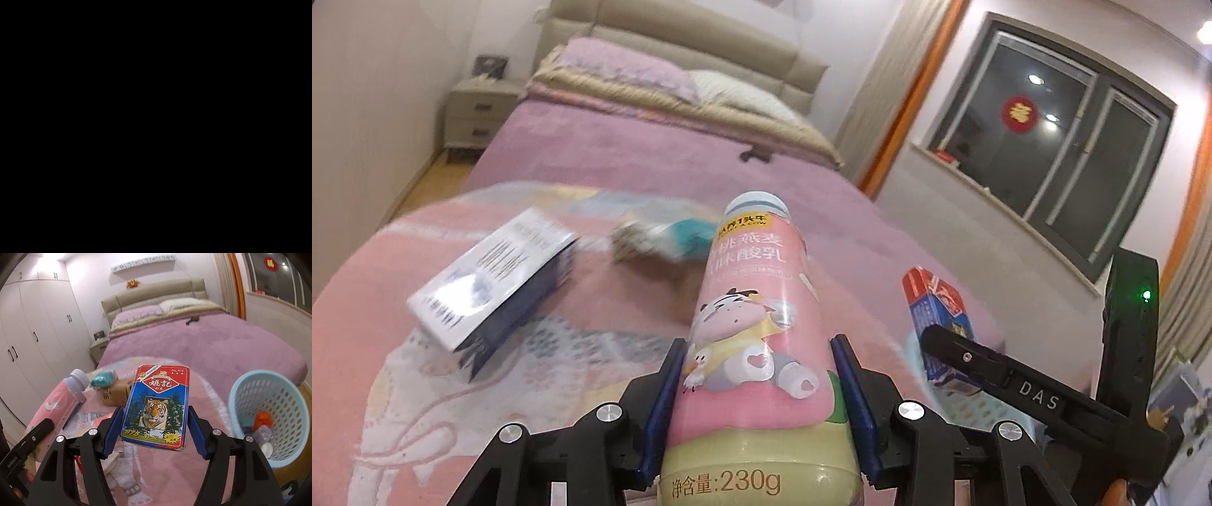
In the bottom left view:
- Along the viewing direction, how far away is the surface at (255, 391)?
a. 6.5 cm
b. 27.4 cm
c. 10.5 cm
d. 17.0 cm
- b. 27.4 cm
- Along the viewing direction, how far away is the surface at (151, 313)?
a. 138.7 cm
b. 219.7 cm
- a. 138.7 cm
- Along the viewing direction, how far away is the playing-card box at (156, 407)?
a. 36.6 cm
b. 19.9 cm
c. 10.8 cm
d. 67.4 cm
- c. 10.8 cm
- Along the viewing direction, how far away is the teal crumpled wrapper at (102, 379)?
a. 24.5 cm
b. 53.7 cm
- a. 24.5 cm
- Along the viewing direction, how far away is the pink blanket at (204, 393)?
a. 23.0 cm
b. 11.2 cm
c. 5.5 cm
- a. 23.0 cm
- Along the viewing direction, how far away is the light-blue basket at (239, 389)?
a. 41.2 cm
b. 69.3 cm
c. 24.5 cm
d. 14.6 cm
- c. 24.5 cm
